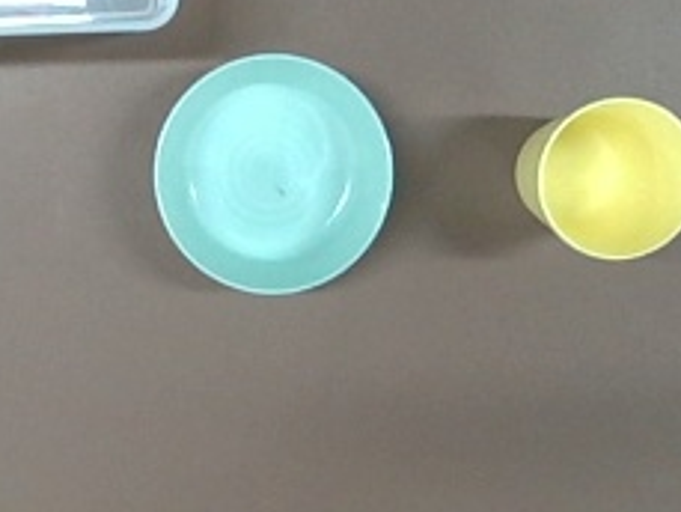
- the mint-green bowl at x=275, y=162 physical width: 4.8 inches.
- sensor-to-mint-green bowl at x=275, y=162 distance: 24.3 inches.
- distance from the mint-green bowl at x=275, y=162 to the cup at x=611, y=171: 7.0 inches.
